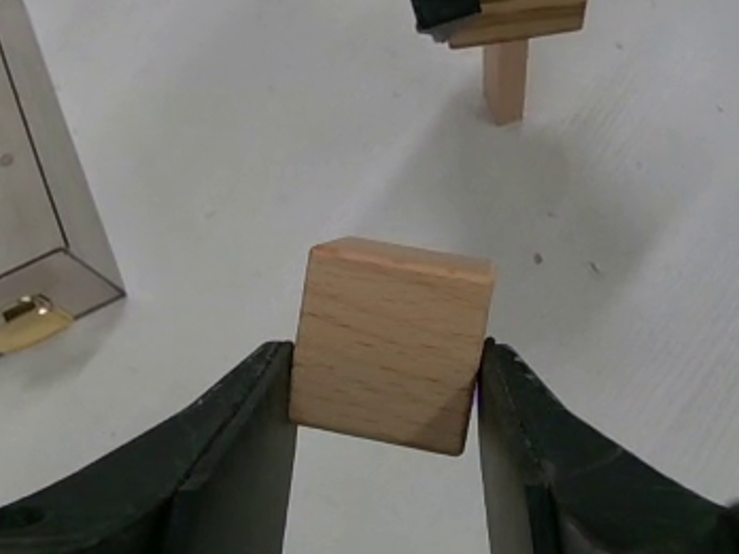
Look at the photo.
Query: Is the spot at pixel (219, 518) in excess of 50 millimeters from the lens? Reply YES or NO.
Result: YES.
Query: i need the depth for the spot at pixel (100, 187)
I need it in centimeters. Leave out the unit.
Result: 46.5
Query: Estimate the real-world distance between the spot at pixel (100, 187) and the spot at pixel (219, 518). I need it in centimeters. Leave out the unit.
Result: 39.9
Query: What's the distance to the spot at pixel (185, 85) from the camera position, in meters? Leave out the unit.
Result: 0.478
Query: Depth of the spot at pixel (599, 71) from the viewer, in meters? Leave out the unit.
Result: 0.436
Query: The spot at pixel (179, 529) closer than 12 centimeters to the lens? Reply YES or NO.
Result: YES.
